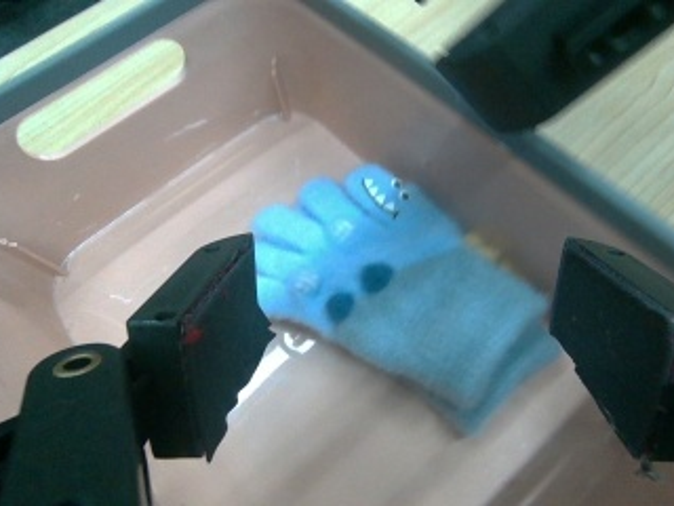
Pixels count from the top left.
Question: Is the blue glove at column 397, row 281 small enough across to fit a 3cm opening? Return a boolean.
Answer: False

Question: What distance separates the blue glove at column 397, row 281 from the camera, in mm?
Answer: Roughly 186mm from the viewpoint.

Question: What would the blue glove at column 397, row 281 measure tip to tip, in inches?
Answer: About 5.4in, I think.

